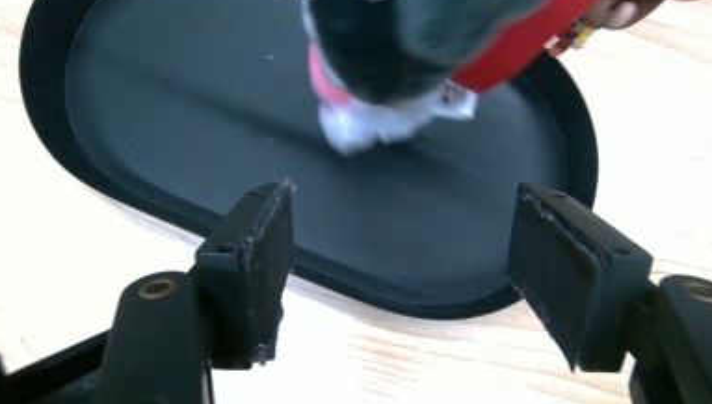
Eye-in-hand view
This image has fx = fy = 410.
The depth of the point at x=681, y=84 is 220 millimeters.
Measured in 3D, the distance from the point at x=292, y=332 to the point at x=108, y=84 is 175 millimeters.
In camera coordinates, the point at x=108, y=84 has a depth of 234 millimeters.
The point at x=534, y=159 is at a depth of 217 millimeters.
